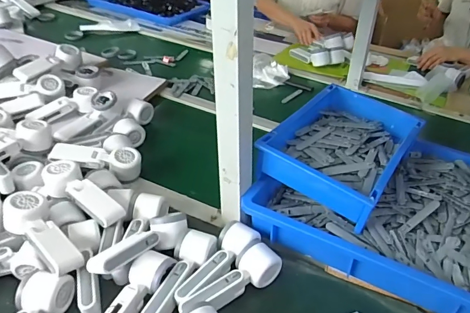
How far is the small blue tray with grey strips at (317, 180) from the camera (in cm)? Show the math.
Edge pixels: (257, 140), (372, 210)
Actual size ~ 25.4 cm
Size in pixels = sqrt((372 - 257)**2 + (210 - 140)**2) = 135 px
Focal length ~ 390 px
Distance = focal length * actual size / size in pixels = 390 * 25.4 / 135 = 73.4 cm
